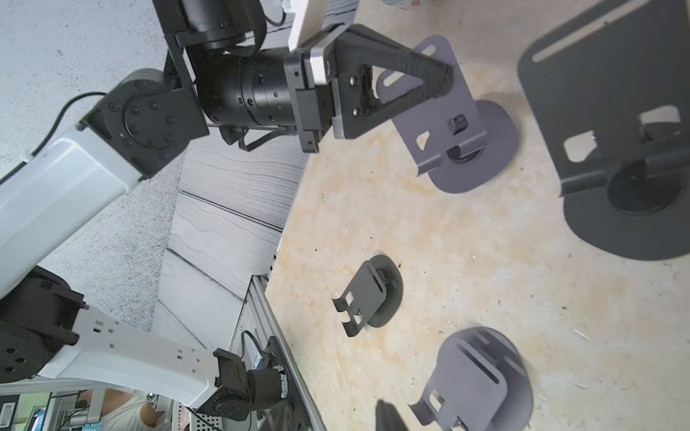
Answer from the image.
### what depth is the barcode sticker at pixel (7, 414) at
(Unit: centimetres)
63.7

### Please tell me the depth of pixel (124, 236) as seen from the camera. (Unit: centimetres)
56.8

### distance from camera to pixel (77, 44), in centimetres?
46.2

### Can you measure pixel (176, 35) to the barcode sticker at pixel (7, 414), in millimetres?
990

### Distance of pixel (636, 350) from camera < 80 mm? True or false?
false

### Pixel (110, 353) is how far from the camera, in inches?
12.5

